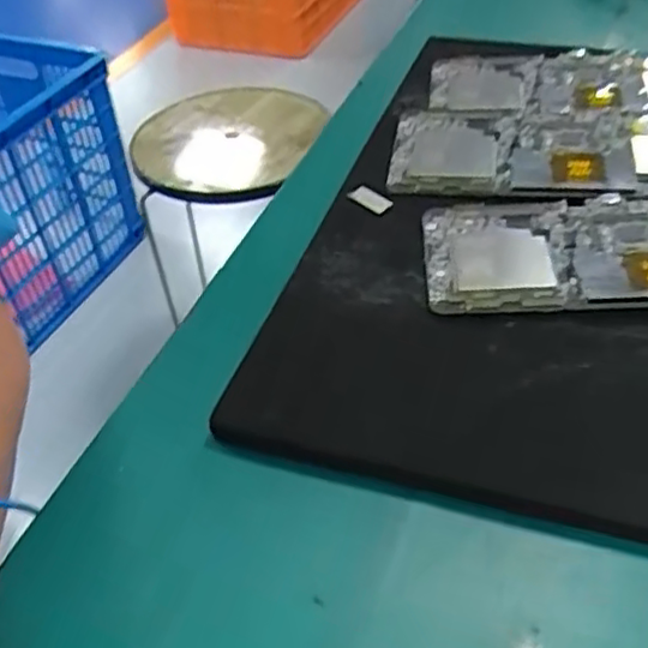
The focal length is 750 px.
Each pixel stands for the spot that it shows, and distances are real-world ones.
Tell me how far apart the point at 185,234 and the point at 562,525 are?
1167 mm

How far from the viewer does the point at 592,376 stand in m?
0.281

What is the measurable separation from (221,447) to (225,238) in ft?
3.400

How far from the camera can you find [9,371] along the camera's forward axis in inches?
12.32

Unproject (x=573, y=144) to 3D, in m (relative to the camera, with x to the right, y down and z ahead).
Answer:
(0.124, -0.090, 0.373)

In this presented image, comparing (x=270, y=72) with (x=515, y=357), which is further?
(x=270, y=72)

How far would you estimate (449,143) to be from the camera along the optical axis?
1.311 ft

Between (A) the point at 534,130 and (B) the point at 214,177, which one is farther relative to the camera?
(B) the point at 214,177

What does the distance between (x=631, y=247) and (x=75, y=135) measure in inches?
52.32

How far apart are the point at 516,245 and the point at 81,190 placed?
52.20 inches

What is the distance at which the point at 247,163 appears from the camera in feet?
3.717

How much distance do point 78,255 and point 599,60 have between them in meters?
1.279

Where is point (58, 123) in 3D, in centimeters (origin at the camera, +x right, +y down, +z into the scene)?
(-50.7, -38.3, 144.0)

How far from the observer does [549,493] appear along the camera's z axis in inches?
9.71

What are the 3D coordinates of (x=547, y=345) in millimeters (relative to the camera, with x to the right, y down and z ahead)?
(87, 8, 291)

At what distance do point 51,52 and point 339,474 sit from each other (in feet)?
4.789

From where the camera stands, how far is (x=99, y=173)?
148.9 cm

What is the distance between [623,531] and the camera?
0.236m

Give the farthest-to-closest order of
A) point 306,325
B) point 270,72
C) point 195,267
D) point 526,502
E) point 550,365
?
1. point 270,72
2. point 195,267
3. point 306,325
4. point 550,365
5. point 526,502

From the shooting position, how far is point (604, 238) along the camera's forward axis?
325 mm

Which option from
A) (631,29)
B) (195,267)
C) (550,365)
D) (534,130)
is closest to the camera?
(550,365)

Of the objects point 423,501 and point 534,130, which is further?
point 534,130

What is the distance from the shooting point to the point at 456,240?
334 mm
